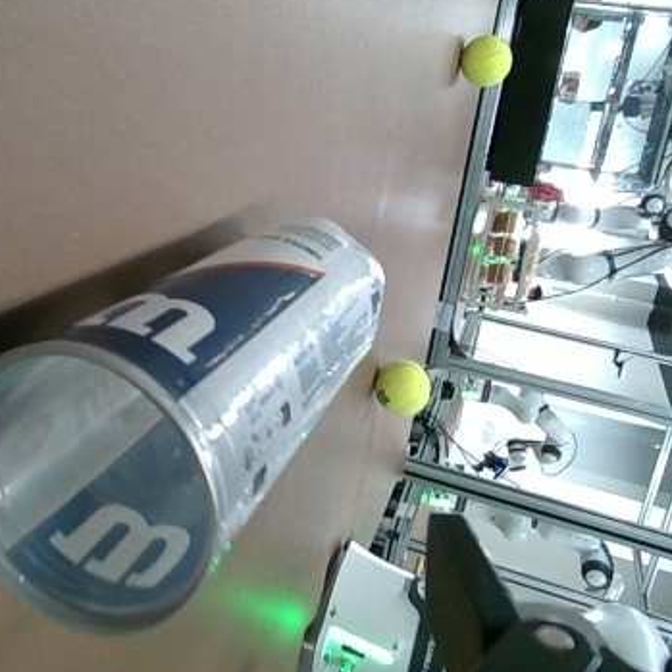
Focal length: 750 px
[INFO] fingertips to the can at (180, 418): 3 centimeters
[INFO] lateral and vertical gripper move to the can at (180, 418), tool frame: 1 centimeter left, then 3 centimeters up
